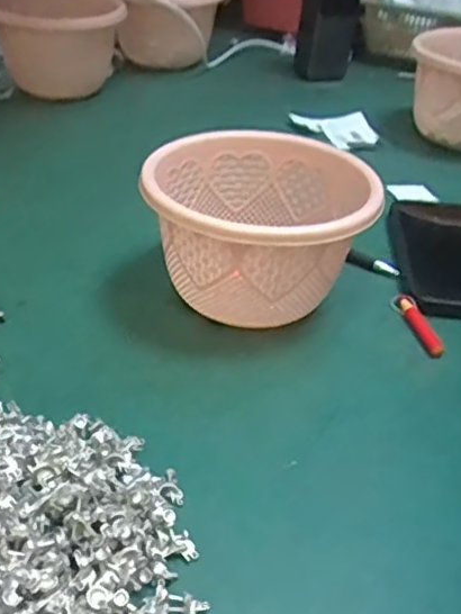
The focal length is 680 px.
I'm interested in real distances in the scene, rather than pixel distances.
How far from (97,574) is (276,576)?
8.6cm

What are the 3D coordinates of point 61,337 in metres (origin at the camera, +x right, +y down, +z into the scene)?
(-0.107, 0.019, 0.426)

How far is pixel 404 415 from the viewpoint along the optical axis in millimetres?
401

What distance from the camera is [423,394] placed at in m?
0.412

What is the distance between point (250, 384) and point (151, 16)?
530mm

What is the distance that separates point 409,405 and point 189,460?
0.141 metres

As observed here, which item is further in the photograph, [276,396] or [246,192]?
[246,192]

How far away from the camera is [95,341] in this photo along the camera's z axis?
1.395 ft

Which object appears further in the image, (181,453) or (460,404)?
(460,404)

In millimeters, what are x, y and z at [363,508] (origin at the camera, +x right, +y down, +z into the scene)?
(67, 102, 340)

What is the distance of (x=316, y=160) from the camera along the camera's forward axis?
479mm

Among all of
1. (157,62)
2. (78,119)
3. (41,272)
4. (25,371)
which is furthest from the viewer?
(157,62)

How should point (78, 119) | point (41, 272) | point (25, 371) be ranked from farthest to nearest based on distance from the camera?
point (78, 119)
point (41, 272)
point (25, 371)

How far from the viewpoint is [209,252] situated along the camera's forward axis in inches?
15.96

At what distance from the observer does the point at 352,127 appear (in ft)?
2.366

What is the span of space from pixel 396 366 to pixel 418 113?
1.180 ft

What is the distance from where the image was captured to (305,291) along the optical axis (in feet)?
1.395

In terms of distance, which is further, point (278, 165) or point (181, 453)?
point (278, 165)

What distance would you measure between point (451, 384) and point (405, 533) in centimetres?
11.7

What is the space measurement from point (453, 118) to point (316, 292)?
33.6 cm

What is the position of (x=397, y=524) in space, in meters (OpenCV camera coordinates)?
(0.083, 0.108, 0.335)

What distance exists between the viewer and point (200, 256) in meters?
0.411

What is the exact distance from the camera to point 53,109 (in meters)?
0.756
